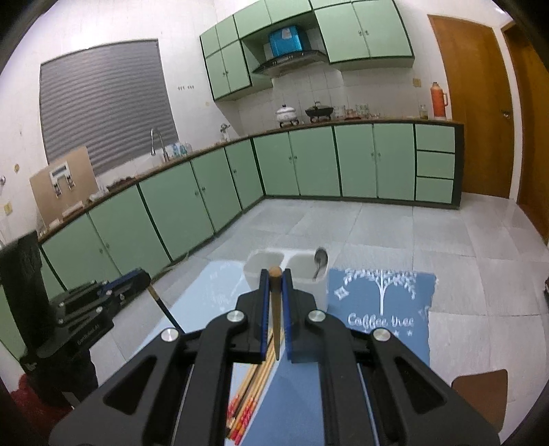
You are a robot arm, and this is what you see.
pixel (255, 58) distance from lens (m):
1.91
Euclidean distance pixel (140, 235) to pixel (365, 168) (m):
1.93
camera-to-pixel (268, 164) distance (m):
2.26
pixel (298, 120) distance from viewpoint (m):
2.13
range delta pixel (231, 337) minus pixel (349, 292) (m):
-0.35
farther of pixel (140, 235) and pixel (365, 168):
pixel (365, 168)
